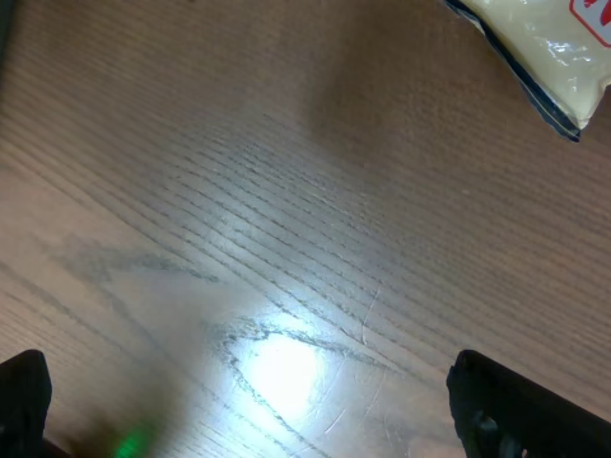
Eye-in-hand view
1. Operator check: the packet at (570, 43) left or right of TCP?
right
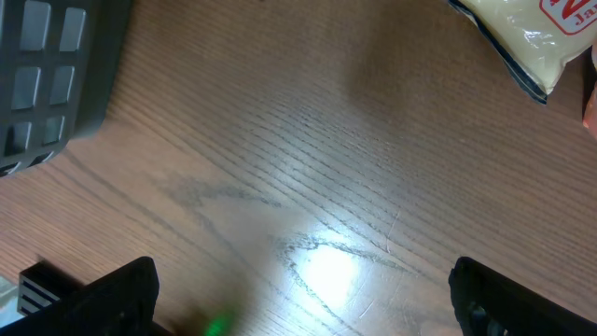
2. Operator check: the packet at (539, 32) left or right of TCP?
right
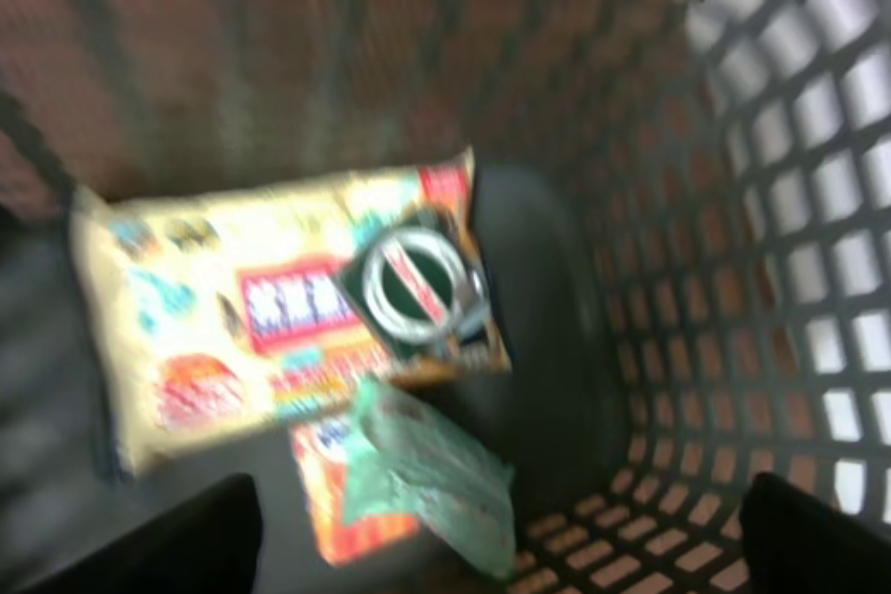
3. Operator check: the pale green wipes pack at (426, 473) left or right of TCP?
left
